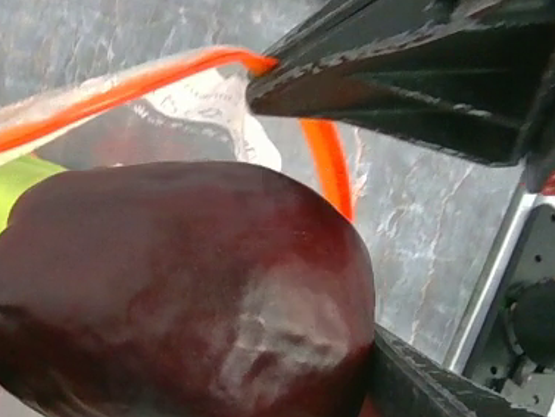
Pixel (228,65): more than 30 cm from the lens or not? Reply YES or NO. NO
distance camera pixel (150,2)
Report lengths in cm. Around 45.8 cm
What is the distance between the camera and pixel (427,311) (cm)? Around 48.0 cm
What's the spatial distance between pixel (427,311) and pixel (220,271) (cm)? Around 39.1 cm
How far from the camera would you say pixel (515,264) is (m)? Around 0.515 m
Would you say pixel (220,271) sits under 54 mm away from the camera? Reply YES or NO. NO
